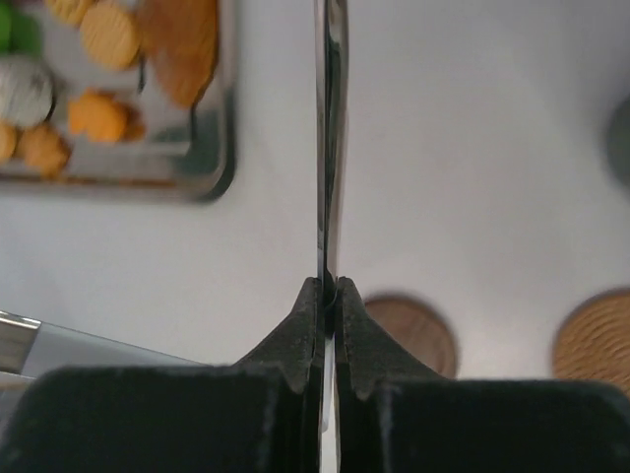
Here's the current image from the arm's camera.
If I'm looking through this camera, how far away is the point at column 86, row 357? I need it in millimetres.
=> 404 mm
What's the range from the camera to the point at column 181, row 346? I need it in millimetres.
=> 370 mm
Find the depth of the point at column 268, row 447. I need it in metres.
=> 0.031 m
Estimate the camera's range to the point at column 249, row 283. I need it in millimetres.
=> 337 mm
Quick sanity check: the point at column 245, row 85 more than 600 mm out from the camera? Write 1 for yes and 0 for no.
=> 0
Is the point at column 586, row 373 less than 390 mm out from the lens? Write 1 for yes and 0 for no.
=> 1
